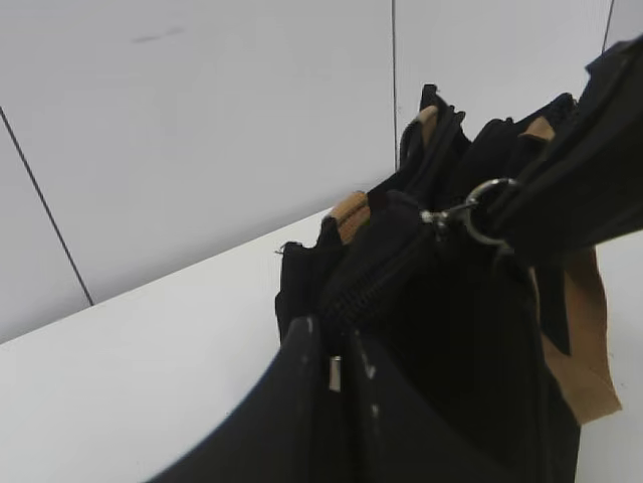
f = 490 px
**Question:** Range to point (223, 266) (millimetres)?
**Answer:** I'd estimate 519 millimetres.

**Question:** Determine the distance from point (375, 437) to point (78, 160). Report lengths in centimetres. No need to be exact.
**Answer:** Roughly 45 centimetres.

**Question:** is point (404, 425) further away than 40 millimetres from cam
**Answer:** Yes.

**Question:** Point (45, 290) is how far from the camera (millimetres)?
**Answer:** Somewhere near 482 millimetres.

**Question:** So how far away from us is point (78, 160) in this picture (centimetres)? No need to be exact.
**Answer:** The depth is 45 centimetres.

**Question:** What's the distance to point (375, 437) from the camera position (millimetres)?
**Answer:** 72 millimetres from the camera.

